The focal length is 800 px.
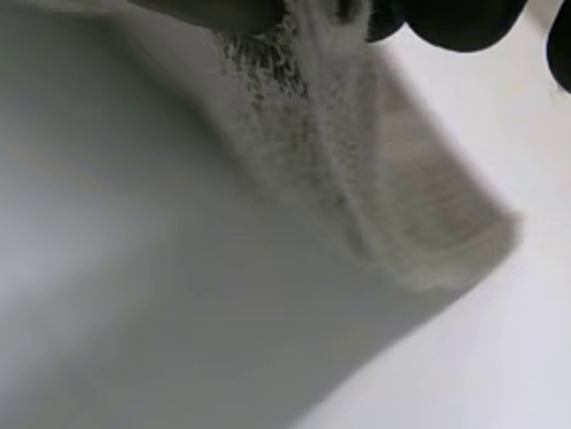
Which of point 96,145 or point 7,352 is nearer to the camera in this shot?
point 7,352

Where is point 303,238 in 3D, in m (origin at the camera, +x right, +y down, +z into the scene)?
(0.009, 0.010, 0.358)

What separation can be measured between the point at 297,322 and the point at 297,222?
0.049m

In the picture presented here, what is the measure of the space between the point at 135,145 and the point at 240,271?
0.218ft

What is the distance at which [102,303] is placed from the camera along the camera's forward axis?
0.286 metres

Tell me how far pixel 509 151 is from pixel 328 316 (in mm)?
229

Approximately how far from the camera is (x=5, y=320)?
263 mm

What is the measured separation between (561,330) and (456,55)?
21.4cm

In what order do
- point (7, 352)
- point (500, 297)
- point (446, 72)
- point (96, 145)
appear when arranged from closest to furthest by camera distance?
point (7, 352)
point (96, 145)
point (500, 297)
point (446, 72)

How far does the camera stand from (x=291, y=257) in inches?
13.74

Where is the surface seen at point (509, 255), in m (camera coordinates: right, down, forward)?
(0.120, 0.022, 0.428)

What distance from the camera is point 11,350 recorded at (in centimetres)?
25.9

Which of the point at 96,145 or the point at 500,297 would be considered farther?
the point at 500,297

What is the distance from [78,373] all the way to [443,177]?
0.218 m

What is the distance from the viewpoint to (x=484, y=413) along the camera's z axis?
0.369 m

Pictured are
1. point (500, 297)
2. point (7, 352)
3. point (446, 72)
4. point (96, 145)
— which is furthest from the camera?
point (446, 72)

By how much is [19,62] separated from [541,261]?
30.5cm

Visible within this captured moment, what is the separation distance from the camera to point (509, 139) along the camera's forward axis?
1.724 feet

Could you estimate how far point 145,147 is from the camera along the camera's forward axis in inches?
13.06

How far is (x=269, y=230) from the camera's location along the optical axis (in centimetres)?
34.9

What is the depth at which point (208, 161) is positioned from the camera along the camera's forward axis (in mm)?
348

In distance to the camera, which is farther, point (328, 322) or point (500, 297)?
point (500, 297)

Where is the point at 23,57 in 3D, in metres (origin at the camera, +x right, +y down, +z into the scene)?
(-0.103, -0.062, 0.319)
